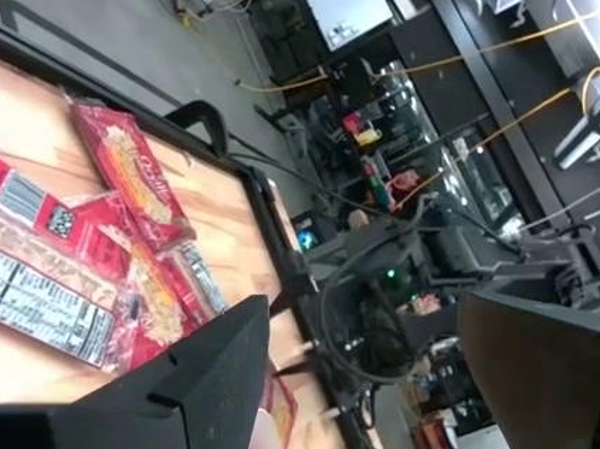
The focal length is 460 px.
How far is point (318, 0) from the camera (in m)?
5.166
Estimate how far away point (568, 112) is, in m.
4.714
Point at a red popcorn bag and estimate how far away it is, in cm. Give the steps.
Location: (114, 142)
Opposite edges: (95, 106), (172, 245)
Span in the image = √((172 − 95)² + (245 − 106)²) = 159 px
Physical span ≈ 16.2 cm
Depth = focal length × physical span ÷ span in the image = 460 × 16.2 ÷ 159 = 46.9 cm
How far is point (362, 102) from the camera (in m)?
4.907
